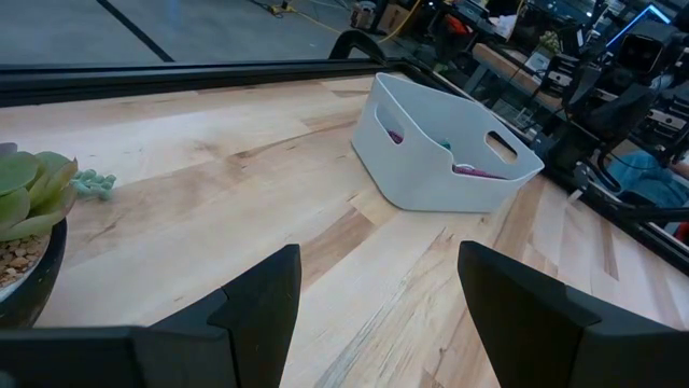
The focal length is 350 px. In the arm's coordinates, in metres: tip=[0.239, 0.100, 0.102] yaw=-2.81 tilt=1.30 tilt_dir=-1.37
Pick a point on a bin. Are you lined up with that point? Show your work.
Bin: at (441, 151)
Where the gripper would land if it went straight down: below the image
Error right in the image ≈ 0.093 m
Error up in the image ≈ 0.191 m
Image right, in the arm's axes = (cos(yaw), sin(yaw)) = (cos(-2.81), sin(-2.81)) = (-0.946, -0.326)
Image up, in the arm's axes = (-sin(yaw), cos(yaw)) = (0.326, -0.946)
Move = error right × image right + error up × image up = 0.093 × (-0.946, -0.326) + 0.191 × (0.326, -0.946) = (-0.026, -0.211) m
New position = tip + move = (0.239, 0.100) + (-0.026, -0.211) = (0.213, -0.111) m
Distance to move = √((-0.026)² + (-0.211)²) = 0.213 m
Lined up (within 0.02 m)? 0.213 ≥ 0.02, so no
